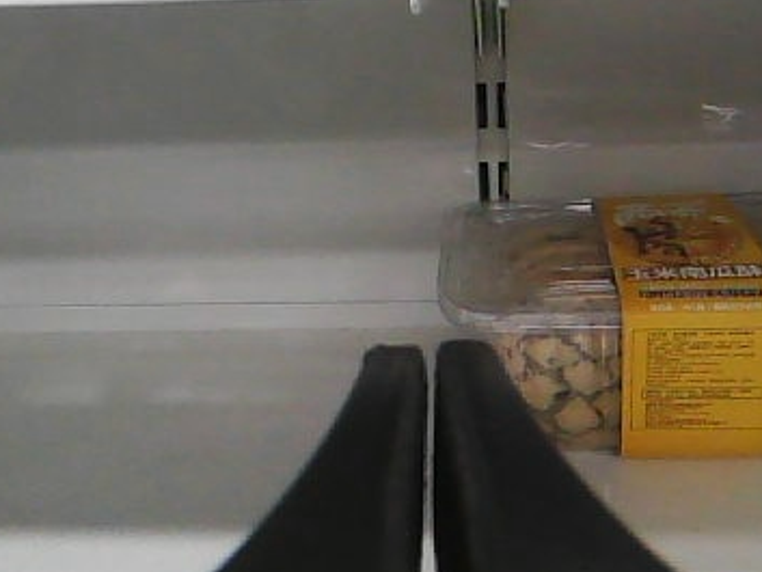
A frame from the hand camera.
State the distance between the gripper fingertips and the yellow label at (683, 322). Tell me briefly.
Answer: Around 15.0 inches, I'd say.
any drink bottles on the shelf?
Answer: no, no bottles
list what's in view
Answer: gripper fingers, clear plastic food box with yellow sleeve, white shelf, slotted metal upright
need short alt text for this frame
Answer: Black gripper in front of a packaged snack on a white shelf
